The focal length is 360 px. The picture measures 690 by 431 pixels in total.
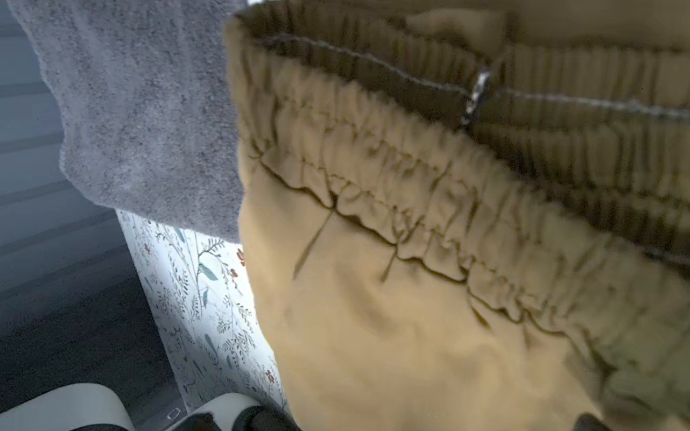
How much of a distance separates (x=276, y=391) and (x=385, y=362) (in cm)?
23.8

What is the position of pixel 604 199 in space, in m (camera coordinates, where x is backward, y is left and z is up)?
(-0.077, -0.060, 0.003)

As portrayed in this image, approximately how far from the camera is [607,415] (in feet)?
0.29

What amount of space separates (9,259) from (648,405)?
2.161 ft

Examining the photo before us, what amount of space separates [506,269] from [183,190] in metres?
0.22

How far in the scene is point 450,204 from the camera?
9.6 cm

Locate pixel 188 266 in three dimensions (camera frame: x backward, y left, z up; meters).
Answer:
(-0.412, 0.163, -0.052)

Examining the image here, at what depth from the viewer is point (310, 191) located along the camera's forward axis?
0.13m

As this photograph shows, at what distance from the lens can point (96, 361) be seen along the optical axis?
0.63 m

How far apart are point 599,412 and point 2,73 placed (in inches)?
24.08

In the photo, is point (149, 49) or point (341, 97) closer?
point (341, 97)

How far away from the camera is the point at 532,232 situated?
7.7cm

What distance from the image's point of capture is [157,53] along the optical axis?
22.0cm

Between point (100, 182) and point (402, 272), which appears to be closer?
point (402, 272)

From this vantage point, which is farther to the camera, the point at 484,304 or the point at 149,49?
the point at 149,49

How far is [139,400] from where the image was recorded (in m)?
0.71

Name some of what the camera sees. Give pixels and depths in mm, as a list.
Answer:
- elastic waistband (453, 226): 97 mm
- grey towel (129, 54): 238 mm

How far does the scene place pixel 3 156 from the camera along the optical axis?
0.48 meters
